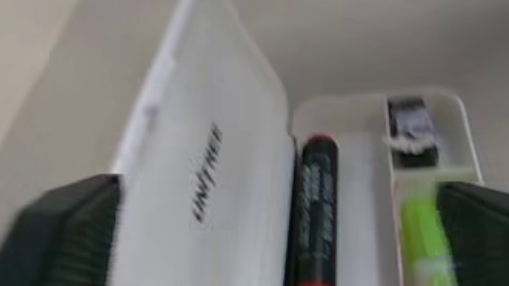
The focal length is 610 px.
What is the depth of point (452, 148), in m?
0.287
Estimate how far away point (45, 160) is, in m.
0.362
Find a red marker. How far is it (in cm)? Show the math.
Location: (314, 249)
Endpoints: (290, 256), (336, 257)
Size in pixels = √((336 − 290)² + (257 − 256)²) = 46 px
Actual size ≈ 1.9 cm
Depth = focal length × actual size ÷ size in pixels = 610 × 1.9 ÷ 46 = 25.2 cm
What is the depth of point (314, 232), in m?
0.253
